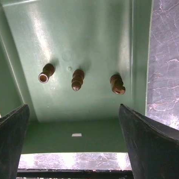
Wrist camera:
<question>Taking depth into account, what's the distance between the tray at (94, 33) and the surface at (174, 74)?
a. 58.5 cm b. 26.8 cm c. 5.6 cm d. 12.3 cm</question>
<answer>d.</answer>
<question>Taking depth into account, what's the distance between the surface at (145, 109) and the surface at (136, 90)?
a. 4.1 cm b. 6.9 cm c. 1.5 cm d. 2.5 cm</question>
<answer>a.</answer>
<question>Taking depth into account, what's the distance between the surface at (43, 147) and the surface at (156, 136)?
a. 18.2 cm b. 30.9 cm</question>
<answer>a.</answer>
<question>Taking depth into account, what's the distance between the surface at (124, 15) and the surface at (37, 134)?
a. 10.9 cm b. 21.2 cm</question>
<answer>b.</answer>
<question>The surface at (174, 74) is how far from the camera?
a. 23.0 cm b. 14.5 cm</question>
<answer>a.</answer>
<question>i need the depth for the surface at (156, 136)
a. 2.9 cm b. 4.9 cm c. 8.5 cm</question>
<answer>c.</answer>
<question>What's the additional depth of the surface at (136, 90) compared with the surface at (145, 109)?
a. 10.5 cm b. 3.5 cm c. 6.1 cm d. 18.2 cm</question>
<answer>b.</answer>
